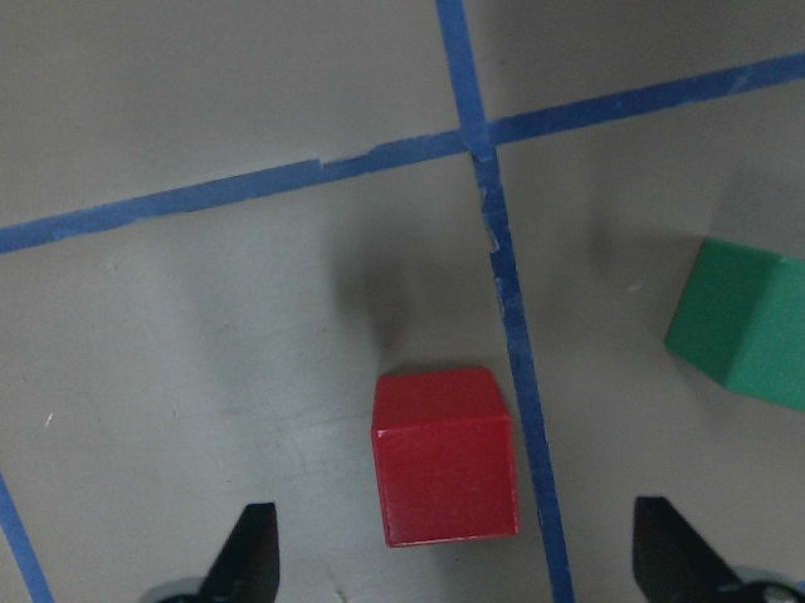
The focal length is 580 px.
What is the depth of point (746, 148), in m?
0.227
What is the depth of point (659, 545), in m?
0.129
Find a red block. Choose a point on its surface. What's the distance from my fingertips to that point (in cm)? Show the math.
Where the fingertips would meet: pixel (451, 512), depth ≈ 16.0 cm
Red block: pixel (443, 445), depth ≈ 20.2 cm
Forward = object depth - fingertip depth = 20.2 - 16.0 = 4.2 cm
Right of the fingertips ≈ 0.1 cm
Down from the fingertips ≈ -0.8 cm
Distance = sqrt(forward^2 + right^2 + down^2) = sqrt(4.2^2 + 0.1^2 + (-0.8)^2) = 4.3 cm
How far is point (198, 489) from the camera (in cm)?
25.9
